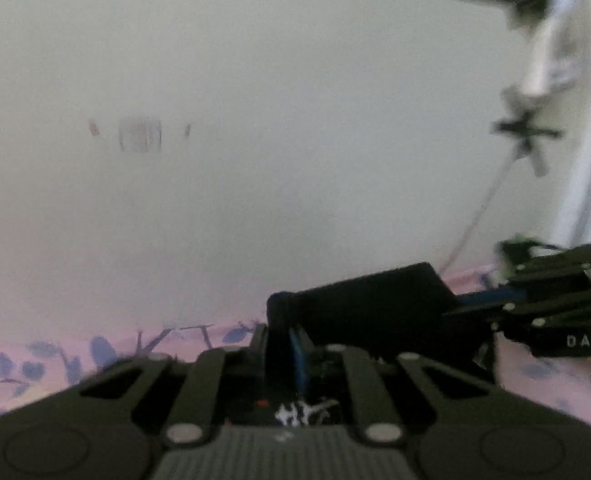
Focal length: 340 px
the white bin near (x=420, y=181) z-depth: not in frame
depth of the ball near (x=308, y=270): no ball in this image
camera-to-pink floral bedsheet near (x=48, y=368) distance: 24 cm
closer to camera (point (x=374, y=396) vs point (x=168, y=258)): point (x=374, y=396)
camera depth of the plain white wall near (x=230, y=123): 27 cm
